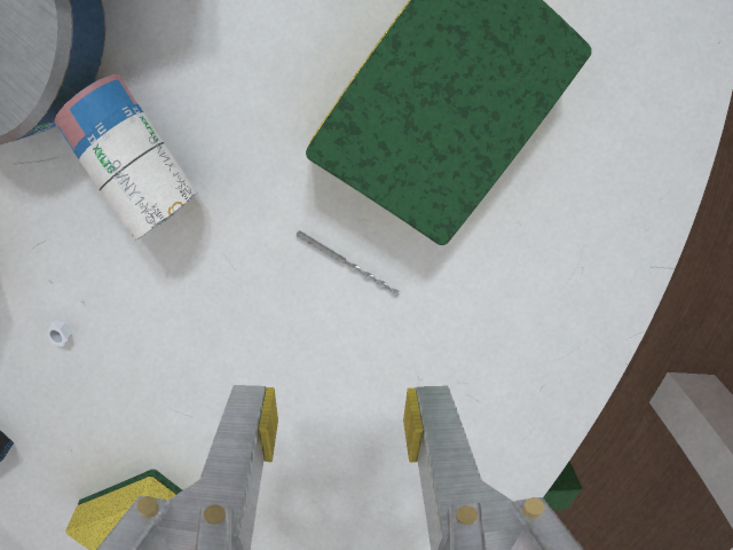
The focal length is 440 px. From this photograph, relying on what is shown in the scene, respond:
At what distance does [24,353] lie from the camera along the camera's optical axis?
0.217 metres

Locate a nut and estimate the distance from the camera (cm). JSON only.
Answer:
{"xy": [55, 330], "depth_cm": 20.2}

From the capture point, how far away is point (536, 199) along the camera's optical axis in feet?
0.628

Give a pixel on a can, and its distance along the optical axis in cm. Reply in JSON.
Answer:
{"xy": [14, 63], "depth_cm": 11.7}

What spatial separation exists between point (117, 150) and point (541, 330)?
0.216 metres

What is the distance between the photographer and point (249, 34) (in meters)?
0.154

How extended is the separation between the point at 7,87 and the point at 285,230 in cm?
13.6

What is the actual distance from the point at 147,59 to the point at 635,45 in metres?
0.216

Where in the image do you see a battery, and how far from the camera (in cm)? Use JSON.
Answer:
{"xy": [124, 155], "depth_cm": 14.3}

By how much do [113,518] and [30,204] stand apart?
0.212 m

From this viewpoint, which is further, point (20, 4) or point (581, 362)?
point (581, 362)

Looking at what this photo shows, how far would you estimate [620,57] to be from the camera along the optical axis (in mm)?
162

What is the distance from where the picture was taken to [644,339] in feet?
4.514

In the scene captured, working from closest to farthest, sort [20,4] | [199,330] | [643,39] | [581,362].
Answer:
1. [20,4]
2. [643,39]
3. [199,330]
4. [581,362]

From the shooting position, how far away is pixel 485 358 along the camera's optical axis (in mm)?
230

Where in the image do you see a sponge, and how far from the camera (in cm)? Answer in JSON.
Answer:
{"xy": [447, 105], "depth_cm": 14.6}

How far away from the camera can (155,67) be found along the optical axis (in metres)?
0.156

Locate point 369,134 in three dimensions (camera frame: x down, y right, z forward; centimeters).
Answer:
(-4.9, 0.1, 14.9)

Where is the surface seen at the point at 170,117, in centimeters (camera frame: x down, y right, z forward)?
(-6.7, -8.3, 16.6)

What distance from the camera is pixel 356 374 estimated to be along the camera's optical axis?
0.753ft

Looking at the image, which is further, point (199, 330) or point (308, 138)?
point (199, 330)
